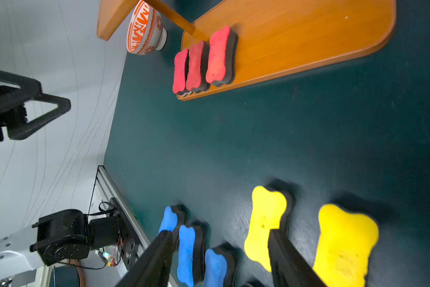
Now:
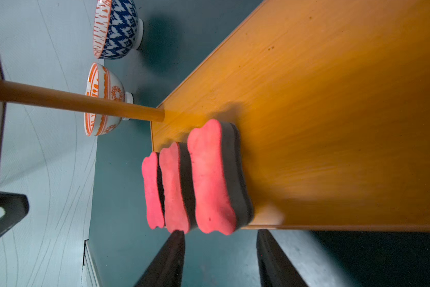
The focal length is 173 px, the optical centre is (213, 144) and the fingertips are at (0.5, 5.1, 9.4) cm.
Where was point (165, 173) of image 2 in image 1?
[192, 58]
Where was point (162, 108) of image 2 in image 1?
[194, 25]
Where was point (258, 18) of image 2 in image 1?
out of view
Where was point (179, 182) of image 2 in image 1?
[200, 60]
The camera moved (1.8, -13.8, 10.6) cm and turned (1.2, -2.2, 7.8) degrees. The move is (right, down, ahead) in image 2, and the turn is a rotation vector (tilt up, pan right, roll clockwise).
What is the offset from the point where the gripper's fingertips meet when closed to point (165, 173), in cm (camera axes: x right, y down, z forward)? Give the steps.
Match in image 1: (192, 58)
Lens distortion: small, but non-square pixels can throw off triangulation
Estimated depth ≈ 14.8 cm
Right of the camera ≈ -4.1 cm
Down from the camera ≈ 2.3 cm
From the fingertips = (right, down, depth) - fingertips = (-4.1, 2.3, 14.8) - (0.5, 5.1, 9.4) = (-4.6, -2.8, 5.4) cm
Would closing now pinch that exact spot? no
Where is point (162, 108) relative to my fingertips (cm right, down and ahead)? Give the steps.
Match in image 1: (194, 25)
Lens distortion: small, but non-square pixels can throw off triangulation
Estimated depth ≈ 21.0 cm
Right of the camera ≈ -6.2 cm
Down from the camera ≈ -4.0 cm
From the fingertips = (right, down, depth) - fingertips = (-6.2, -4.0, 21.0) - (0.5, 5.1, 9.4) = (-6.7, -9.1, 11.6) cm
Would closing now pinch that exact spot? no
